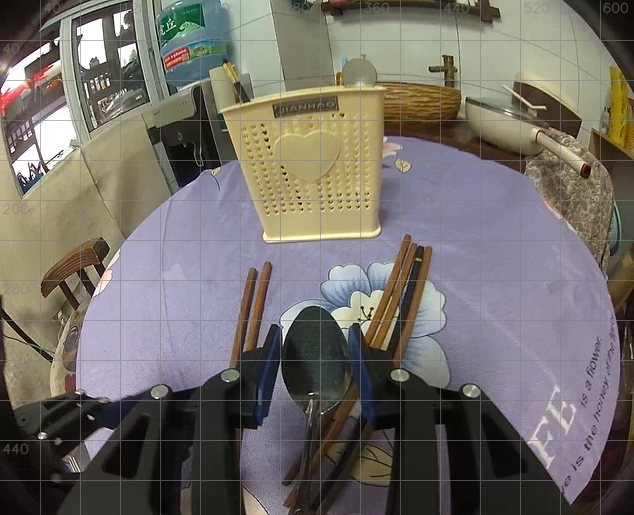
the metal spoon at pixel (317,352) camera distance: 10.8 centimetres
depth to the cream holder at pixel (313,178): 21.0 centimetres
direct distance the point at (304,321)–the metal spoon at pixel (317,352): 1.7 centimetres
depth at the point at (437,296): 18.7 centimetres
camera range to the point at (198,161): 77.5 centimetres
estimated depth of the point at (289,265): 23.9 centimetres
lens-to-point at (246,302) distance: 20.6 centimetres
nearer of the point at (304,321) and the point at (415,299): The point at (304,321)
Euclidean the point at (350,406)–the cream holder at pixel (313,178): 18.6 centimetres
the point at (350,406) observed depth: 13.6 centimetres
